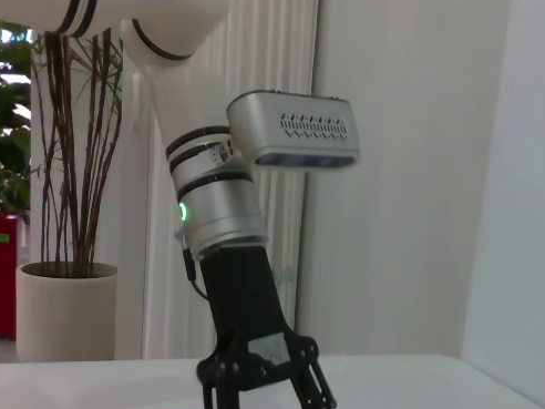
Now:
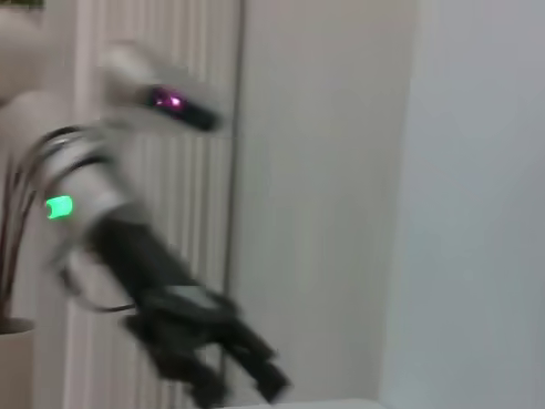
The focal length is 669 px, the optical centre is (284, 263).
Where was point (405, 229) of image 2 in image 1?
[498, 181]
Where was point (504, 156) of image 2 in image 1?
out of view
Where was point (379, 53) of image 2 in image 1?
out of view
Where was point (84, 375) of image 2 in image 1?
[163, 320]
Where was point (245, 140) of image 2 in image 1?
[324, 88]
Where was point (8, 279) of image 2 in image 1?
[91, 226]
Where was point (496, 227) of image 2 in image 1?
out of view
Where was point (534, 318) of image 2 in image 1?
out of view
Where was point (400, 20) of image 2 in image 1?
out of view
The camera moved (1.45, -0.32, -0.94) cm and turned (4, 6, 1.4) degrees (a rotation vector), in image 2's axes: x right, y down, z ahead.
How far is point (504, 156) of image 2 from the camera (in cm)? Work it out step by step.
Match in image 1: out of view, so can't triangulate
Depth by eye ≈ 64.2 cm
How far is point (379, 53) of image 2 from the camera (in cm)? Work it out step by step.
Match in image 1: out of view, so can't triangulate
Depth by eye ≈ 113.2 cm
